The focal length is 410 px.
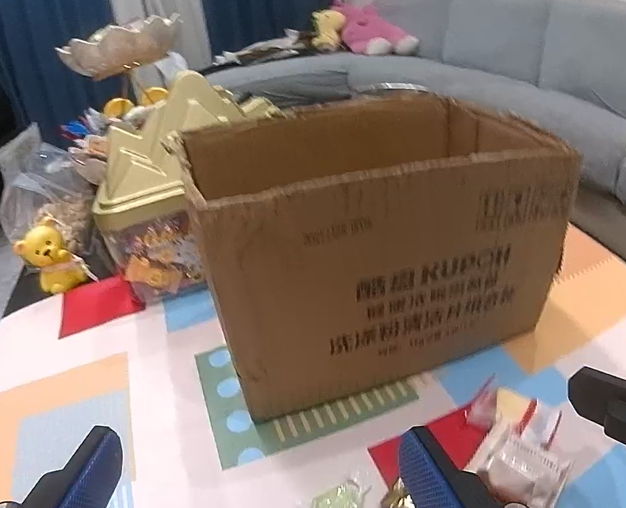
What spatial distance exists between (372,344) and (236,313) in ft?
0.281

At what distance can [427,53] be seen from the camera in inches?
81.59

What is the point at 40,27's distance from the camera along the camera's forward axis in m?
1.781

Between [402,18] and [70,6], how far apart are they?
2.005m

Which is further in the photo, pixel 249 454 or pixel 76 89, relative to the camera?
pixel 76 89

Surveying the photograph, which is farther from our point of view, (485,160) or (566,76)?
(566,76)

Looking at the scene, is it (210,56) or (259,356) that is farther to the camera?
(210,56)

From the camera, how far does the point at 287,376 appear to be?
0.220 metres

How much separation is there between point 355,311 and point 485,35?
2.034 metres

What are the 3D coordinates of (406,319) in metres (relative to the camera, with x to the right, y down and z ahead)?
(0.054, 0.036, 0.226)

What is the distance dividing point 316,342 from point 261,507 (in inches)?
3.87

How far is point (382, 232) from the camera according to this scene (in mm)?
189

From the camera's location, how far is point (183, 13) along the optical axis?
218.8 cm

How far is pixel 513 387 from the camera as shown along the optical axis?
0.247m

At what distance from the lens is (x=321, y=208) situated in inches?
6.77

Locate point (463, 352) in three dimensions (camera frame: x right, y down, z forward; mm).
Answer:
(108, 66, 268)

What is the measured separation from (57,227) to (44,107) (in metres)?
2.300

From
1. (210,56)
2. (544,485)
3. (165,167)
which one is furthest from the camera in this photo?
(210,56)

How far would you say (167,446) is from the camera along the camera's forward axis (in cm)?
22.7

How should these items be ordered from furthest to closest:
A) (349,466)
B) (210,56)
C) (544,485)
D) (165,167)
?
(210,56) > (165,167) > (349,466) > (544,485)

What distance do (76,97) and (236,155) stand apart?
244.4cm

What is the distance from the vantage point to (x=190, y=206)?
0.565 ft

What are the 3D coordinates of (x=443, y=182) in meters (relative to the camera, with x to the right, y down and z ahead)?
(0.062, -0.035, 0.185)
